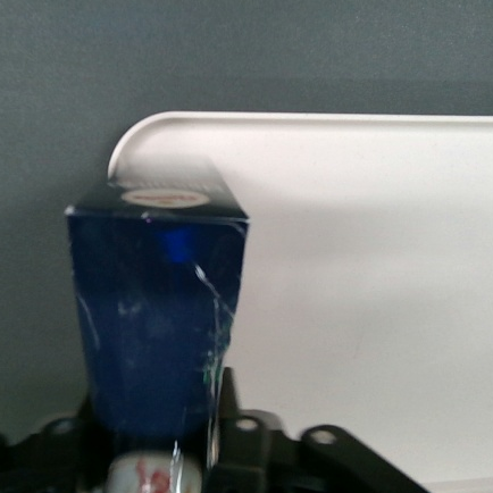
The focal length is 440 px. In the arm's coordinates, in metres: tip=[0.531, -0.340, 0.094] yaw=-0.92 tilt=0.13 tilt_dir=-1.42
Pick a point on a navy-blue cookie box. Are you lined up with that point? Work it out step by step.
Navy-blue cookie box: pixel (157, 317)
Where the gripper would land: (161, 383)
Offset right in the picture ≈ -0.002 m
Offset up in the picture ≈ 0.047 m
Picture right, in the arm's axes = (cos(yaw), sin(yaw)) = (cos(-0.92), sin(-0.92)) = (0.606, -0.796)
Picture up, in the arm's axes = (-sin(yaw), cos(yaw)) = (0.796, 0.606)
Move = offset right × picture right + offset up × picture up = -0.002 × (0.606, -0.796) + 0.047 × (0.796, 0.606) = (0.036, 0.030) m
Target = tip + move = (0.531, -0.340) + (0.036, 0.030) = (0.567, -0.310) m
Length of the move = √(0.036² + 0.030²) = 0.047 m
Lined up (within 0.02 m)? 0.047 ≥ 0.02, so no
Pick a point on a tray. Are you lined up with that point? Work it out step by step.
Tray: pixel (395, 293)
Where the gripper would land: (161, 383)
Offset right in the picture ≈ 0.144 m
Offset up in the picture ≈ -0.003 m
Picture right, in the arm's axes = (cos(yaw), sin(yaw)) = (cos(-0.92), sin(-0.92)) = (0.606, -0.796)
Picture up, in the arm's axes = (-sin(yaw), cos(yaw)) = (0.796, 0.606)
Move = offset right × picture right + offset up × picture up = 0.144 × (0.606, -0.796) + (-0.003) × (0.796, 0.606) = (0.085, -0.116) m
Target = tip + move = (0.531, -0.340) + (0.085, -0.116) = (0.616, -0.456) m
Length of the move = √(0.085² + (-0.116)²) = 0.144 m
Lined up (within 0.02 m)? 0.144 ≥ 0.02, so no
